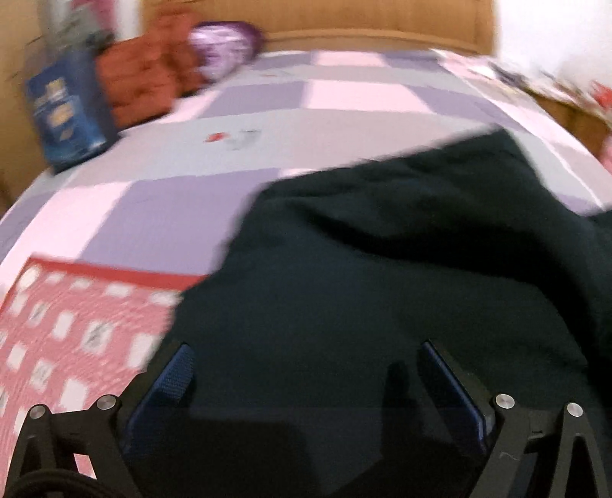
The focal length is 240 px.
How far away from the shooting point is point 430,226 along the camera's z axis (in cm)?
17.0

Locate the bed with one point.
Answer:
[268, 161]

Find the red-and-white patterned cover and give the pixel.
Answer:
(77, 330)

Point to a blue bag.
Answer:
[65,111]

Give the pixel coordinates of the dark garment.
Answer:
(383,276)

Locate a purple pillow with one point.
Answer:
[226,46]
